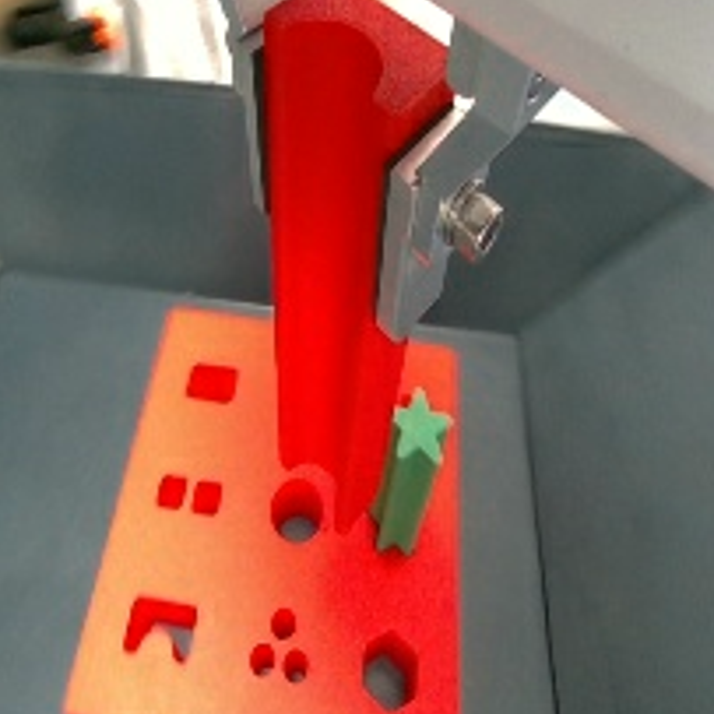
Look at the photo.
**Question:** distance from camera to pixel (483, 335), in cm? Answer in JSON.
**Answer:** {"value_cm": 51.0}

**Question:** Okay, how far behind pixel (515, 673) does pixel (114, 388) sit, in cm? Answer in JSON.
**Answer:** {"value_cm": 6.9}

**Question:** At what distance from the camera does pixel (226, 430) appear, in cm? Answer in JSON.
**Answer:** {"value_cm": 39.2}

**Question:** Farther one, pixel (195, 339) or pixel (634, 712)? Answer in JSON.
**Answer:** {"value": "pixel (195, 339)"}

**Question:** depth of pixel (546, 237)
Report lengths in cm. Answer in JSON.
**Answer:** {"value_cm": 46.0}

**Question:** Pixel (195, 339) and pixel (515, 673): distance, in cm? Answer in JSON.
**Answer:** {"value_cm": 29.5}

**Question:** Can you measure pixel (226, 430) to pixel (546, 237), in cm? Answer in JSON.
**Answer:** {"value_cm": 28.2}

